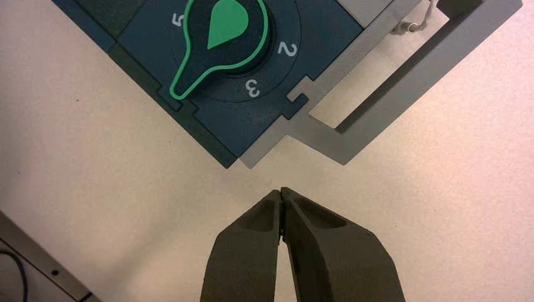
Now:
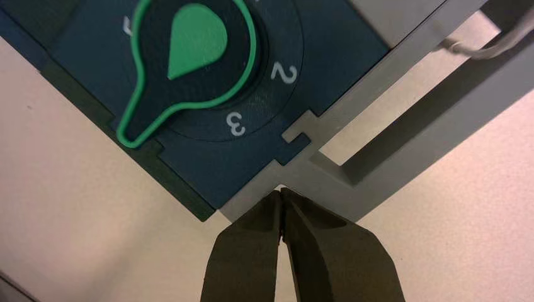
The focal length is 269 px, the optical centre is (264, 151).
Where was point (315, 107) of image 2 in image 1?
[311, 74]
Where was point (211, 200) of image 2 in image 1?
[234, 150]
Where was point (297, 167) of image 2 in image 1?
[299, 120]
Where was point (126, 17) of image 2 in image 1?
[174, 14]
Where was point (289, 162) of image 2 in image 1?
[293, 116]
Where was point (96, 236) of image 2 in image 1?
[127, 213]
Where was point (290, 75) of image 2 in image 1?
[292, 50]
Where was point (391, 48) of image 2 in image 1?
[364, 27]
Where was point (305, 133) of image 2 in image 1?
[304, 93]
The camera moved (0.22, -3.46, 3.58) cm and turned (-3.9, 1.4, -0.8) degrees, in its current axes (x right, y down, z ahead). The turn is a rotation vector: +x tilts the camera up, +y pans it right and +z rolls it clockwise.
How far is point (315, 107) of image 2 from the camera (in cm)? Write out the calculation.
In image 1: (311, 74)
Lens distortion: small
Without the rotation = (311, 74) rotated by (3.9, -1.4, 0.8) degrees = (306, 55)
Disparity in y = 55 - 107 = -52 px
Pixels from centre = 55 - 151 = -96 px
Depth = (focal length * move down - pixels from centre * move ahead) / disparity = (269 * (-3.46) - (-96) * 3.58) / (-52) = (-930.74 - (-343.68)) / (-52) = -587.06 / (-52) = 11.3 cm
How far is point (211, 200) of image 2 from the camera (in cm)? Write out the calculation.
In image 1: (234, 150)
Lens distortion: small
Without the rotation = (234, 150) rotated by (3.9, -1.4, 0.8) degrees = (227, 131)
Disparity in y = 131 - 200 = -69 px
Pixels from centre = 131 - 151 = -20 px
Depth = (focal length * move down - pixels from centre * move ahead) / disparity = (269 * (-3.46) - (-20) * 3.58) / (-69) = (-930.74 - (-71.6)) / (-69) = -859.14 / (-69) = 12.5 cm
